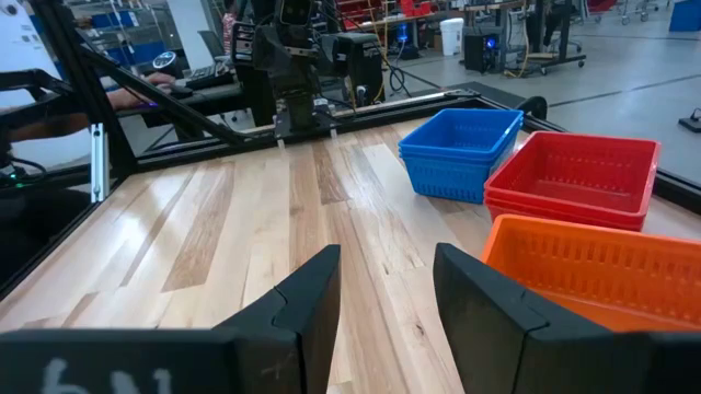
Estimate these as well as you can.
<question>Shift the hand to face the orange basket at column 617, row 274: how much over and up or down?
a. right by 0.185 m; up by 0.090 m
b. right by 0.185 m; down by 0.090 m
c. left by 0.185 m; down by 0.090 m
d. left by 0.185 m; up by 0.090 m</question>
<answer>b</answer>
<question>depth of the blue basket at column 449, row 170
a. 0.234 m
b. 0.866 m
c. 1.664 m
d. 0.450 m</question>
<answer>d</answer>
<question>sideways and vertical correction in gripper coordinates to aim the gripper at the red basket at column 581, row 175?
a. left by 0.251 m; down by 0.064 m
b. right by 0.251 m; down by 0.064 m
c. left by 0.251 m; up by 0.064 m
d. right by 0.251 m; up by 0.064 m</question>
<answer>b</answer>
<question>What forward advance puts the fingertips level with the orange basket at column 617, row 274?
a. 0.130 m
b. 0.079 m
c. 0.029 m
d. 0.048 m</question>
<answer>a</answer>
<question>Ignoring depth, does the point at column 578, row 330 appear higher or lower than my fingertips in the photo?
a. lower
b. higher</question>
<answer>a</answer>
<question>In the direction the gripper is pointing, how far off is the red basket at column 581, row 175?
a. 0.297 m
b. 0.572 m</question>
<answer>a</answer>
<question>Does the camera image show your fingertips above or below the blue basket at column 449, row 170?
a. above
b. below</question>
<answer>b</answer>
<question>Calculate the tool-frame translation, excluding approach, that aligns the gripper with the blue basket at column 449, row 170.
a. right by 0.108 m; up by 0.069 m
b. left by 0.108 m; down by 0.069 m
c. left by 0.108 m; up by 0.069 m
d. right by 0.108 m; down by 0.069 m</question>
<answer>d</answer>
